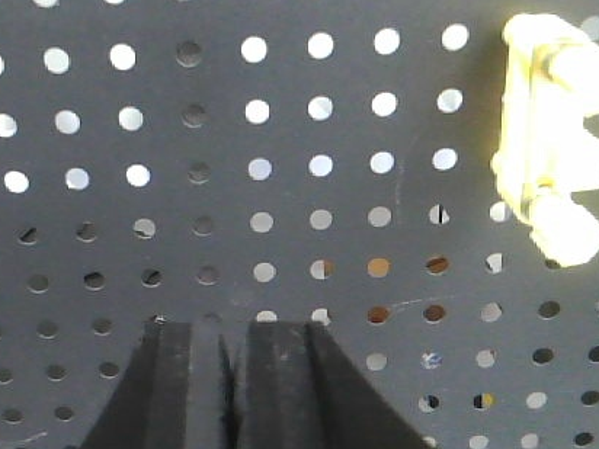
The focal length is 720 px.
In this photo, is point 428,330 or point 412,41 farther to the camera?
point 428,330

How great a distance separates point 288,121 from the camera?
7.03 inches

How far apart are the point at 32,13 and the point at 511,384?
16.6 centimetres

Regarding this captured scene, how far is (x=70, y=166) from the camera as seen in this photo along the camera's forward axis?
0.593 ft

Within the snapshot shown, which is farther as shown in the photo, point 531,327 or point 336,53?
point 531,327

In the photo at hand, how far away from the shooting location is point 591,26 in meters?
0.174

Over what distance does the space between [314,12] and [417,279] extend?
0.258ft

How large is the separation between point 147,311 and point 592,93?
0.408 feet

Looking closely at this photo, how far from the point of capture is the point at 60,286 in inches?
7.67

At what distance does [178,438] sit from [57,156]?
116mm

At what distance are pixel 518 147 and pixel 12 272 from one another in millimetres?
133

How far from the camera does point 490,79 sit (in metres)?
0.178

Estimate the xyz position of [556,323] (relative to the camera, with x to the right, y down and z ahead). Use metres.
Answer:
(0.071, 0.027, 0.212)

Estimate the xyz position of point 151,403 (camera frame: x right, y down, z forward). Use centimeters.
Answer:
(-1.8, 2.2, 8.7)

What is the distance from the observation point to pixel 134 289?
0.648 feet

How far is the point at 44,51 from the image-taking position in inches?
6.56

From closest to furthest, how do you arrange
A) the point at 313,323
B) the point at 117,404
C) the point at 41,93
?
the point at 117,404, the point at 313,323, the point at 41,93

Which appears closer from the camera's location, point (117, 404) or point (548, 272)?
point (117, 404)

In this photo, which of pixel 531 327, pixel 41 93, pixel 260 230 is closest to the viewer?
pixel 41 93

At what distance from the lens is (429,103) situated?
179 mm

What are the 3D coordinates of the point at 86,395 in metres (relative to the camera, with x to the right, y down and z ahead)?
(-0.063, 0.051, 0.214)

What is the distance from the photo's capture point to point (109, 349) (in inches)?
8.12
